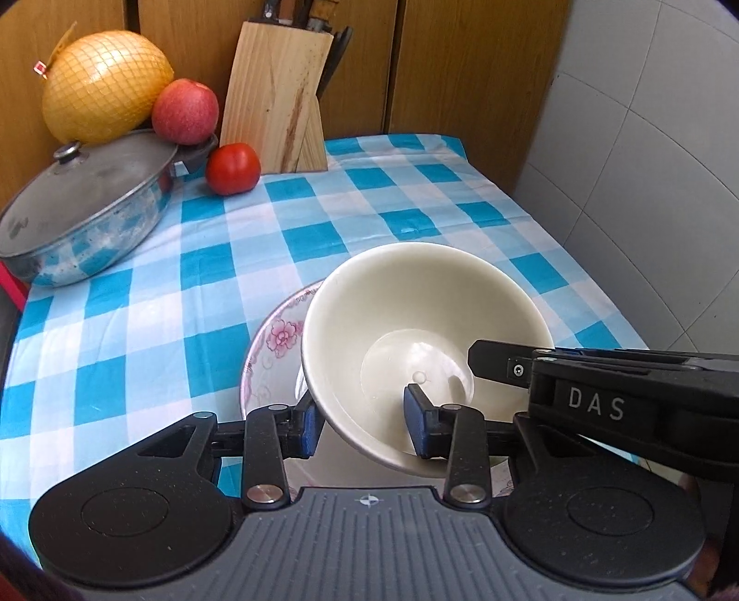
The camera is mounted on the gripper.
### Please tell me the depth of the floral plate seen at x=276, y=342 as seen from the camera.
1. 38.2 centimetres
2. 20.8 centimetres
2

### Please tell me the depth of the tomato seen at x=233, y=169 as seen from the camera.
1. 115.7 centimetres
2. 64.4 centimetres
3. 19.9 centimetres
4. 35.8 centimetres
4

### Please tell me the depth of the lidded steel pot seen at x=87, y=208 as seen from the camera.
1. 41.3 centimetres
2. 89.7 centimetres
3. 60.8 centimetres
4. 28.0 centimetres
4

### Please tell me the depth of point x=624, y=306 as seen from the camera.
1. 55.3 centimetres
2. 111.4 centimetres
1

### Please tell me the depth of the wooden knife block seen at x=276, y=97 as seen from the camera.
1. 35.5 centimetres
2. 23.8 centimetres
1

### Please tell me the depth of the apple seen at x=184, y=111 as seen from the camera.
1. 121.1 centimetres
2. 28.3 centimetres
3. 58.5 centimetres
2

